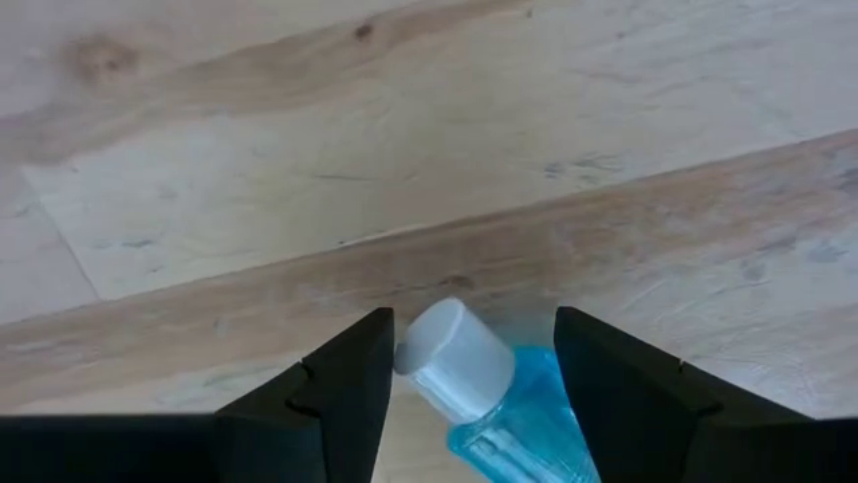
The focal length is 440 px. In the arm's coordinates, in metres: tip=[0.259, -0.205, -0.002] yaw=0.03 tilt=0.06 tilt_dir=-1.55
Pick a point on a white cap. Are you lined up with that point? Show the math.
White cap: at (453, 360)
Going straight down, the gripper lands at: (472, 321)
Gap right in the image: about -0.005 m
Gap up in the image: about -0.002 m
Image right, in the arm's axes = (cos(yaw), sin(yaw)) = (cos(0.03), sin(0.03)) = (1.000, 0.030)
Image up, in the arm's axes = (-sin(yaw), cos(yaw)) = (-0.030, 1.000)
Move = gap right * image right + gap up * image up = -0.005 * (1.000, 0.030) + (-0.002) * (-0.030, 1.000) = (-0.005, -0.002) m
New position = tip + move = (0.259, -0.205) + (-0.005, -0.002) = (0.254, -0.207) m
Distance to move = sqrt((-0.005)^2 + (-0.002)^2) = 0.005 m
Lined up (within 0.02 m)? 0.005 < 0.02, so yes
